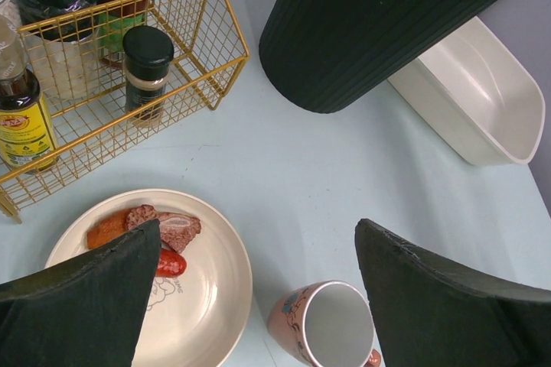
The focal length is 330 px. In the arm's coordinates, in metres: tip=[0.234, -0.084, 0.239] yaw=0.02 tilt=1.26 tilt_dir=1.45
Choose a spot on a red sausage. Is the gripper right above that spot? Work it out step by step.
Red sausage: at (171, 267)
Going straight down, the gripper lands at: (178, 272)
Gap right in the picture ≈ -0.008 m
Gap up in the picture ≈ 0.004 m
Picture right, in the arm's axes = (cos(yaw), sin(yaw)) = (cos(0.02), sin(0.02)) = (1.000, 0.020)
Picture up, in the arm's axes = (-sin(yaw), cos(yaw)) = (-0.020, 1.000)
Move = gap right × picture right + gap up × picture up = -0.008 × (1.000, 0.020) + 0.004 × (-0.020, 1.000) = (-0.008, 0.004) m
Goal = tip + move = (0.234, -0.084) + (-0.008, 0.004) = (0.226, -0.080) m
Length of the move = √((-0.008)² + 0.004²) = 0.009 m
Lined up (within 0.02 m)? 0.009 < 0.02, so yes
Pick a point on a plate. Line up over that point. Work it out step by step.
Plate: at (200, 301)
Going straight down, the gripper lands at: (178, 272)
Gap right in the picture ≈ 0.029 m
Gap up in the picture ≈ -0.028 m
Picture right, in the arm's axes = (cos(yaw), sin(yaw)) = (cos(0.02), sin(0.02)) = (1.000, 0.020)
Picture up, in the arm's axes = (-sin(yaw), cos(yaw)) = (-0.020, 1.000)
Move = gap right × picture right + gap up × picture up = 0.029 × (1.000, 0.020) + (-0.028) × (-0.020, 1.000) = (0.030, -0.027) m
Goal = tip + move = (0.234, -0.084) + (0.030, -0.027) = (0.264, -0.111) m
Length of the move = √(0.030² + (-0.027)²) = 0.040 m
Already lined up (within 0.02 m)? 0.040 ≥ 0.02, so no
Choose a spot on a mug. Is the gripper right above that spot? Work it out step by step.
Mug: at (320, 321)
Going straight down, the gripper lands at: (178, 272)
Gap right in the picture ≈ 0.159 m
Gap up in the picture ≈ -0.049 m
Picture right, in the arm's axes = (cos(yaw), sin(yaw)) = (cos(0.02), sin(0.02)) = (1.000, 0.020)
Picture up, in the arm's axes = (-sin(yaw), cos(yaw)) = (-0.020, 1.000)
Move = gap right × picture right + gap up × picture up = 0.159 × (1.000, 0.020) + (-0.049) × (-0.020, 1.000) = (0.160, -0.046) m
Goal = tip + move = (0.234, -0.084) + (0.160, -0.046) = (0.394, -0.130) m
Length of the move = √(0.160² + (-0.046)²) = 0.166 m
Lined up (within 0.02 m)? 0.166 ≥ 0.02, so no
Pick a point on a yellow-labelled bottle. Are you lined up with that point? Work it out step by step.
Yellow-labelled bottle: at (4, 84)
Going straight down, the gripper lands at: (178, 272)
Gap right in the picture ≈ -0.136 m
Gap up in the picture ≈ 0.094 m
Picture right, in the arm's axes = (cos(yaw), sin(yaw)) = (cos(0.02), sin(0.02)) = (1.000, 0.020)
Picture up, in the arm's axes = (-sin(yaw), cos(yaw)) = (-0.020, 1.000)
Move = gap right × picture right + gap up × picture up = -0.136 × (1.000, 0.020) + 0.094 × (-0.020, 1.000) = (-0.138, 0.091) m
Goal = tip + move = (0.234, -0.084) + (-0.138, 0.091) = (0.096, 0.007) m
Length of the move = √((-0.138)² + 0.091²) = 0.165 m
Lined up (within 0.02 m)? 0.165 ≥ 0.02, so no
